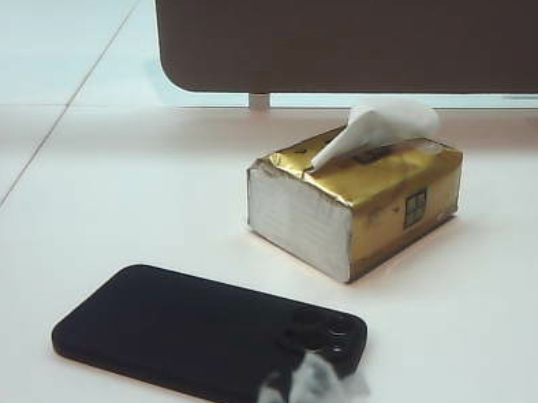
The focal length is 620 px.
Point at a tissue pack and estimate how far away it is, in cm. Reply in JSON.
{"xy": [355, 201], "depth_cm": 38.9}
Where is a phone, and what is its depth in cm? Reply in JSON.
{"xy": [208, 334], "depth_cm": 34.2}
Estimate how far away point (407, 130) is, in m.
0.460
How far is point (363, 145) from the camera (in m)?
0.443
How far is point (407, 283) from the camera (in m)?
0.413
